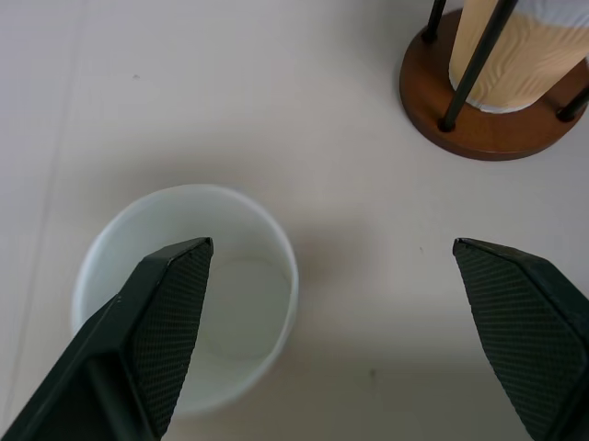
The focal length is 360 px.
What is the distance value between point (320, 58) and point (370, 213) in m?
0.11

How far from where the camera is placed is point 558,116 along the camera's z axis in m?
0.20

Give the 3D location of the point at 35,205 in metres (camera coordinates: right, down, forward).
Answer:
(-0.167, -0.011, 0.231)

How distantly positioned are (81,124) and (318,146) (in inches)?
6.44

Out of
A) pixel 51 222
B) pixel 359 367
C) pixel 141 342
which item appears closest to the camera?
pixel 141 342

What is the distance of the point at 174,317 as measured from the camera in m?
0.07

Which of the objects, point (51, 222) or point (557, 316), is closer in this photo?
point (557, 316)

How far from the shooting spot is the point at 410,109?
0.21m

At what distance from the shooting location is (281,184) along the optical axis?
21.5cm

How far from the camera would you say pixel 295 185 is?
0.703 feet

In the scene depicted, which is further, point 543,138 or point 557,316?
point 543,138

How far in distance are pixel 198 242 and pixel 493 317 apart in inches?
2.96

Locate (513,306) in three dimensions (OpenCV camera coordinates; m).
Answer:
(0.047, 0.018, 0.077)

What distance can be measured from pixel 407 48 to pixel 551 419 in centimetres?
22.8

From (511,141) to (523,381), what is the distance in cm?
16.7

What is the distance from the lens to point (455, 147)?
20.7cm

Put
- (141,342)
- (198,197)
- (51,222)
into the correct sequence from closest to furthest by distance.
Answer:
(141,342) → (198,197) → (51,222)

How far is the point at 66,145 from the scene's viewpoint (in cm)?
24.2

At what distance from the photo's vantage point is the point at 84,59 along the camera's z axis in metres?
0.26

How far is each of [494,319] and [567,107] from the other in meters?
0.17

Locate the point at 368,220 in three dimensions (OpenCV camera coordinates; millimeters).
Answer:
(41, -1, 203)

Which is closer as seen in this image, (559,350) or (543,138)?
(559,350)

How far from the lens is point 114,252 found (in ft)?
0.43
